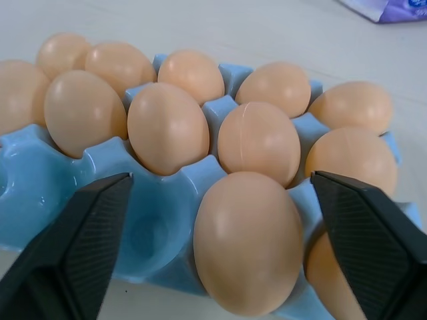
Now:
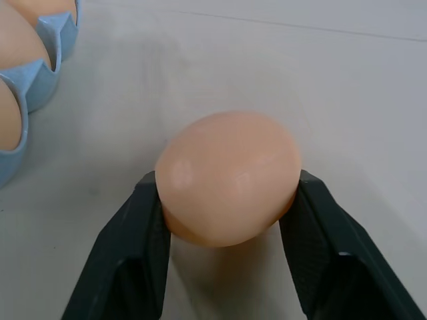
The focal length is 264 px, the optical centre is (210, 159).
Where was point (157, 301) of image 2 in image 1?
on the gripper
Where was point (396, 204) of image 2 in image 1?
out of view
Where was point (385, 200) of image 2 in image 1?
out of view
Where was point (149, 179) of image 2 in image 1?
on the gripper
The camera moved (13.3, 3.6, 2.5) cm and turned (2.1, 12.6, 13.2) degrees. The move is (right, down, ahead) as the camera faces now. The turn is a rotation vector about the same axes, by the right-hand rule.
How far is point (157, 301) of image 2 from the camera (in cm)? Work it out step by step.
In image 1: it moves with the camera, so can't triangulate
Depth ≈ 6.5 cm
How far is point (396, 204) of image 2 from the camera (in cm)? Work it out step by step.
In image 1: out of view, so can't triangulate
Depth ≈ 11.3 cm
